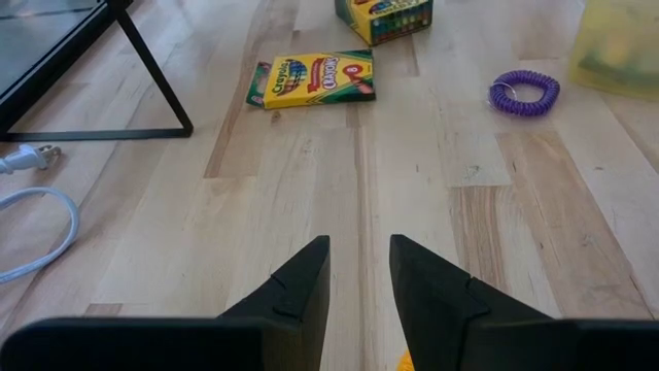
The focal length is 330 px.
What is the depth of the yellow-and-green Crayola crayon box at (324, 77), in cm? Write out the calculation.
True size ≈ 11.3 cm
Opposite edges: (251, 84), (372, 74)
Apparent size = √((372 - 251)² + (84 - 74)²) = 121 px
Depth = focal length × true size / apparent size = 330 × 11.3 / 121 = 30.8 cm
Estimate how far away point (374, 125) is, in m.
0.267
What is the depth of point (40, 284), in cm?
21.2
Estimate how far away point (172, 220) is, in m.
0.232
